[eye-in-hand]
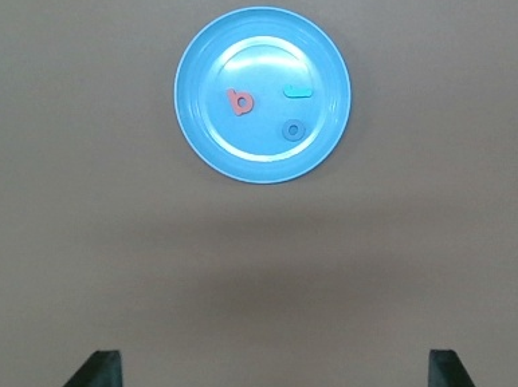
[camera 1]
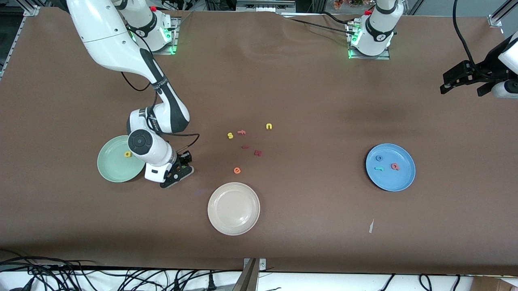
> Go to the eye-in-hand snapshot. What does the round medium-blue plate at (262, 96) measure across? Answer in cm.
about 20 cm
